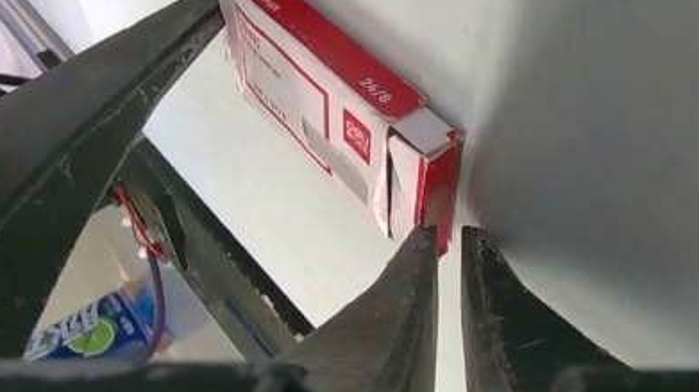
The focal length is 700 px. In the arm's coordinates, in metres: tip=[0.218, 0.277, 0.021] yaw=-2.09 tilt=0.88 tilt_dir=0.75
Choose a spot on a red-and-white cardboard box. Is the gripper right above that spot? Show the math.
Red-and-white cardboard box: pixel (369, 129)
Where the gripper would land: (462, 227)
Offset right in the picture ≈ -0.013 m
Offset up in the picture ≈ 0.025 m
Picture right, in the arm's axes = (cos(yaw), sin(yaw)) = (cos(-2.09), sin(-2.09)) = (-0.496, -0.868)
Picture up, in the arm's axes = (-sin(yaw), cos(yaw)) = (0.868, -0.496)
Move = offset right · picture right + offset up · picture up = -0.013 · (-0.496, -0.868) + 0.025 · (0.868, -0.496) = (0.028, -0.001) m
Target = tip + move = (0.218, 0.277) + (0.028, -0.001) = (0.246, 0.276) m
Distance to move = √(0.028² + (-0.001)²) = 0.028 m
Lined up (within 0.02 m)? 0.028 ≥ 0.02, so no
